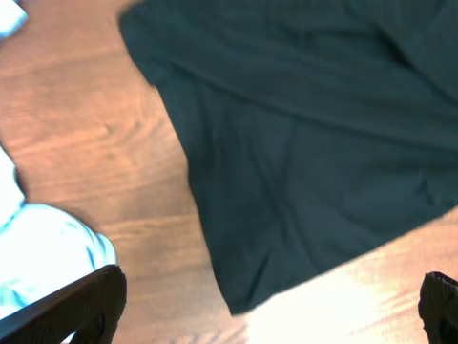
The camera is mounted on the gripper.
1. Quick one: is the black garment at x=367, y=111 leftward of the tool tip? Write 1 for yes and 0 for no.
0
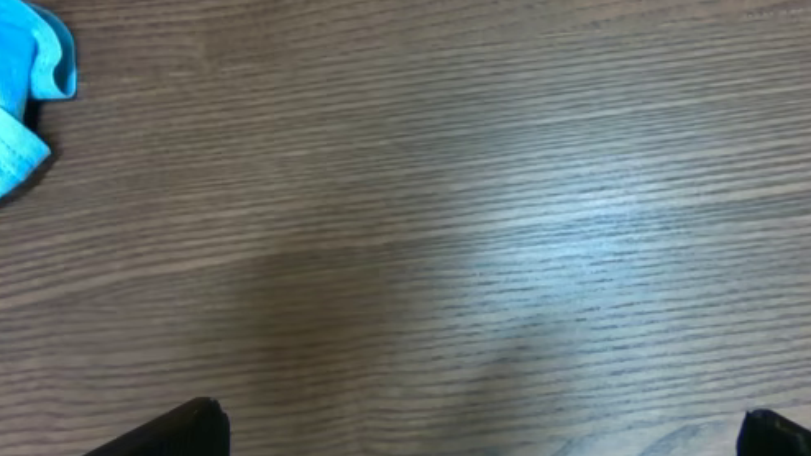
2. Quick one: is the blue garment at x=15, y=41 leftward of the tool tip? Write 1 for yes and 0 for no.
1
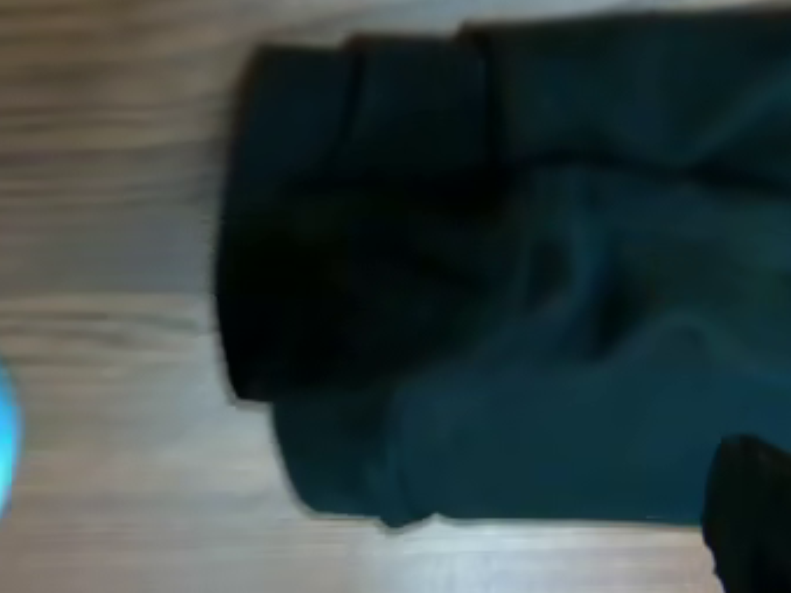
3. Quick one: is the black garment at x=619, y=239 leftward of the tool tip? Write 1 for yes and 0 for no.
0
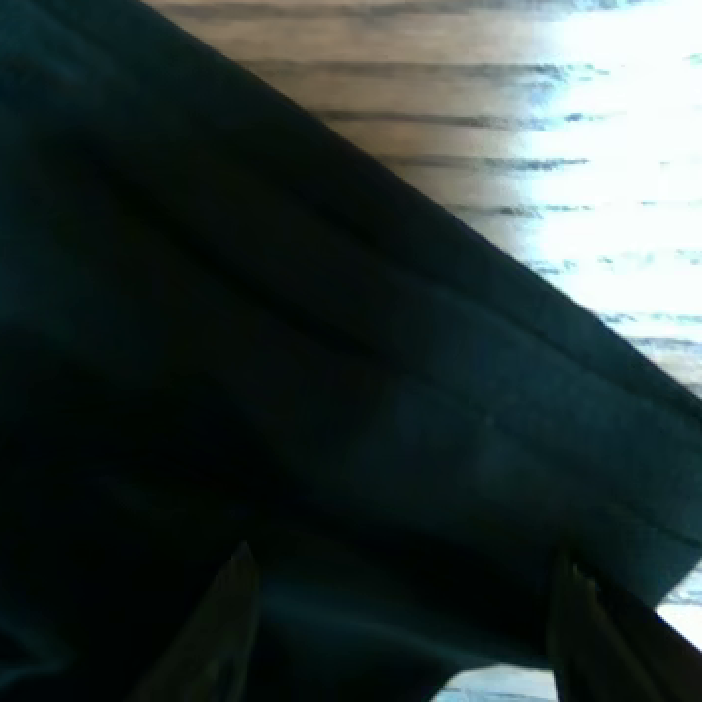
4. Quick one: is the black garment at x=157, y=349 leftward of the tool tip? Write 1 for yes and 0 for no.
1
